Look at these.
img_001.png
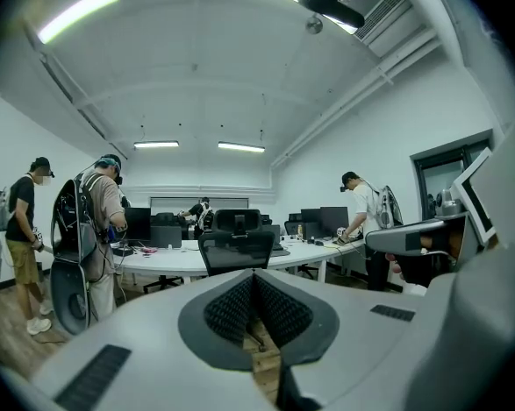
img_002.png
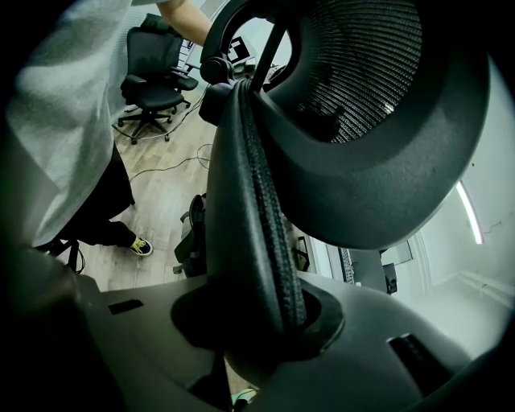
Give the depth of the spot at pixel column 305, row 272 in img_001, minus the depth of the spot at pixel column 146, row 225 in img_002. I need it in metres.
1.55
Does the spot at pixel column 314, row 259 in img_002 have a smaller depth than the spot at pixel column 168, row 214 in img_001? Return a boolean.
true
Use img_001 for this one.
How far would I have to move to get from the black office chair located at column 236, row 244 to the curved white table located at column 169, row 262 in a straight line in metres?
0.58
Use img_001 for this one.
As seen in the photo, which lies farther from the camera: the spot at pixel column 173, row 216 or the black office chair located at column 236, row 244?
spot at pixel column 173, row 216
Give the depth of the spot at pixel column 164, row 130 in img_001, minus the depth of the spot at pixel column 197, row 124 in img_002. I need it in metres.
1.38
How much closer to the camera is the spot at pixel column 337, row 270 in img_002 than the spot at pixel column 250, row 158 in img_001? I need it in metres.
3.94
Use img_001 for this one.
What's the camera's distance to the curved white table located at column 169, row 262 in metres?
0.87
